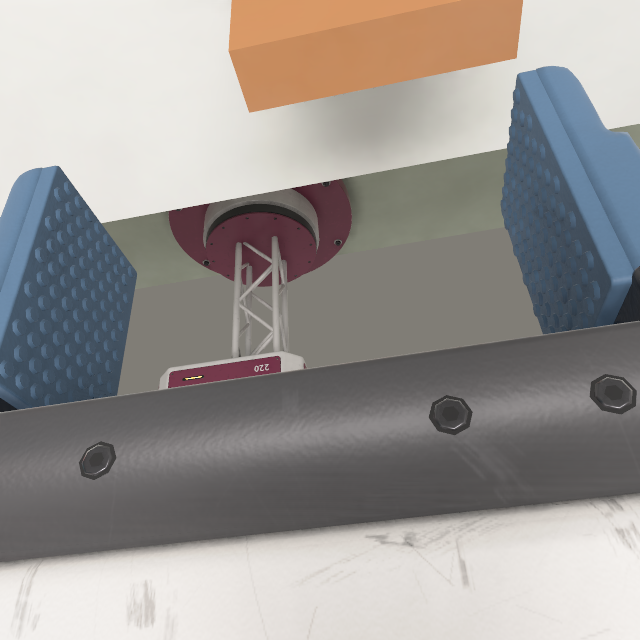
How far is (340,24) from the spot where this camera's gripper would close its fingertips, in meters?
0.133

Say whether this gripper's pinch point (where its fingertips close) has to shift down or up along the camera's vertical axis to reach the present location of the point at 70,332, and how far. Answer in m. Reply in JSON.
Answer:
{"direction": "down", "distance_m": 0.033}

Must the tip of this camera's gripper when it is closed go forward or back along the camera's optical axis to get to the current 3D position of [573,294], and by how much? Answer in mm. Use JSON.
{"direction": "back", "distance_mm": 36}

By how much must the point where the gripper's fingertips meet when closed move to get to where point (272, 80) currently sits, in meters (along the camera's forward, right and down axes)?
(0.114, -0.015, -0.074)

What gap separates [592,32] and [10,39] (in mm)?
366

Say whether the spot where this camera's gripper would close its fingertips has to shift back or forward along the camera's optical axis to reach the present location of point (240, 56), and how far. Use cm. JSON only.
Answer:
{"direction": "forward", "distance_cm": 10.4}

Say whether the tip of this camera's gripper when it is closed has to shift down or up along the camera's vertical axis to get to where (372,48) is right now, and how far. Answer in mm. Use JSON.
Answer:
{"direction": "up", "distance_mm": 84}

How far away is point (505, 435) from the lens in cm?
6.1

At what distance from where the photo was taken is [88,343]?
4.65 inches

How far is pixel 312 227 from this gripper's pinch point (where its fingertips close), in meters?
1.519

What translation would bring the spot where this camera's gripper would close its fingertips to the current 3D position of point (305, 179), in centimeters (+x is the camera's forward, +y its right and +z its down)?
(31.6, -0.6, -8.2)

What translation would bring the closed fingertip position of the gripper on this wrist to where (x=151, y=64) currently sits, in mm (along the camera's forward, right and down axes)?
(230, -103, -135)

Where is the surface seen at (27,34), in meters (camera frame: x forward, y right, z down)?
(0.337, -0.178, -0.174)

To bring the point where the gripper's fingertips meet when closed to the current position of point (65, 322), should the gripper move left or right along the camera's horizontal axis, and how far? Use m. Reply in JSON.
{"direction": "left", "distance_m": 0.046}

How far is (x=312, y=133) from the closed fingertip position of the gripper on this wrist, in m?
0.300

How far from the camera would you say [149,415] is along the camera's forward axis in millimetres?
71

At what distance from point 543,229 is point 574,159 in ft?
0.050

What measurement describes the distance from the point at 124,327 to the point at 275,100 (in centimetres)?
15.6

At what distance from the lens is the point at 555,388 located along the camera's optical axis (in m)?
0.063

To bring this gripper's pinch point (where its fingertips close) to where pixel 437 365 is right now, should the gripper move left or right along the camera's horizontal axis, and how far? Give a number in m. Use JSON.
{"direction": "right", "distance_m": 0.020}
